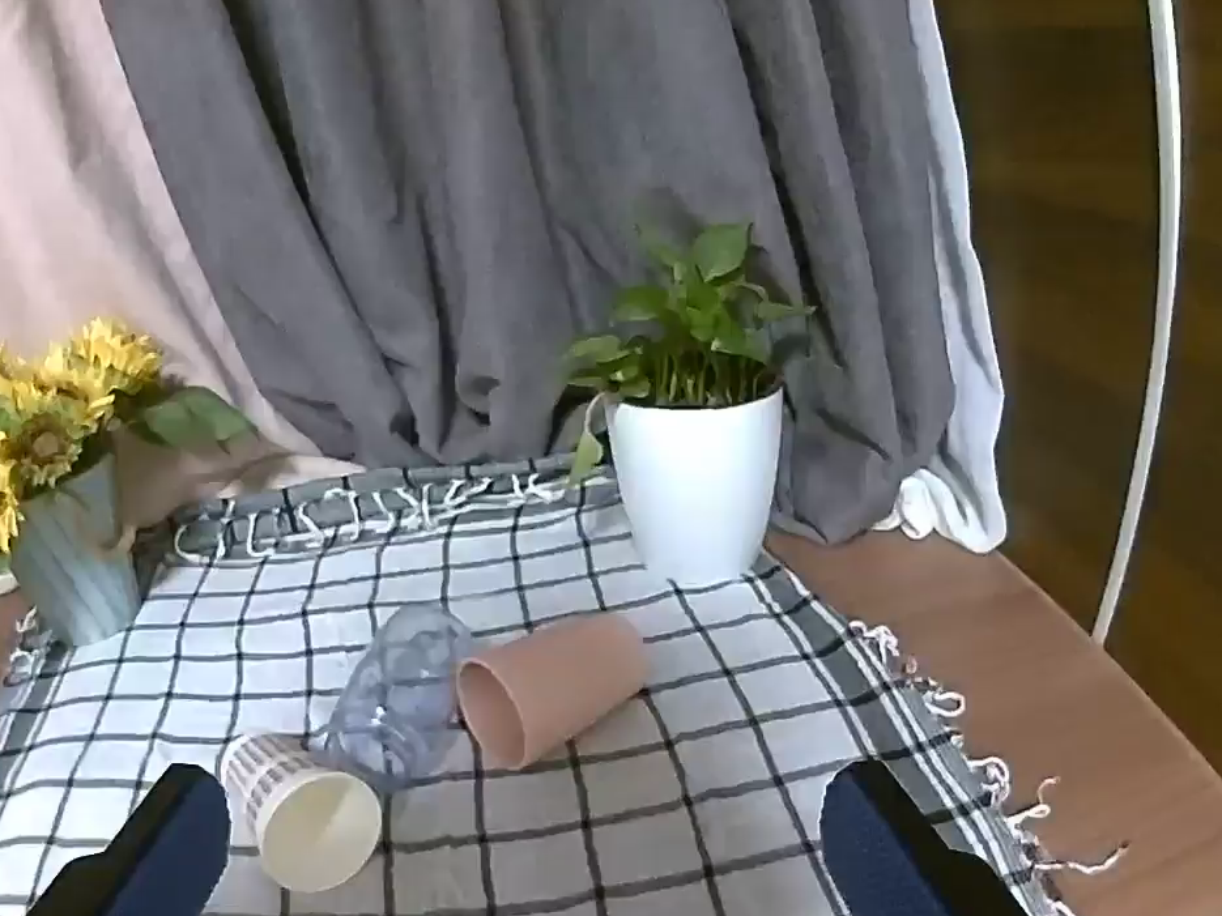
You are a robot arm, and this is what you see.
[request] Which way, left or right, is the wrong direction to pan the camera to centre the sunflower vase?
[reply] Right.
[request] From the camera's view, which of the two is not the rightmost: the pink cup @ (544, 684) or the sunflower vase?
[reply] The sunflower vase.
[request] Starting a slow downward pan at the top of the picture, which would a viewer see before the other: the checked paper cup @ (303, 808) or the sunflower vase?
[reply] The sunflower vase.
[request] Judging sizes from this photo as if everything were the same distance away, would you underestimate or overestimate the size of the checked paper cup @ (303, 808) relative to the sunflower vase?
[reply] Overestimate.
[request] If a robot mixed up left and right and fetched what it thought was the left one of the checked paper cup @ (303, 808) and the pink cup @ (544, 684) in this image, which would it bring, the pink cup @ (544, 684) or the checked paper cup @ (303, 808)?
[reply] The pink cup.
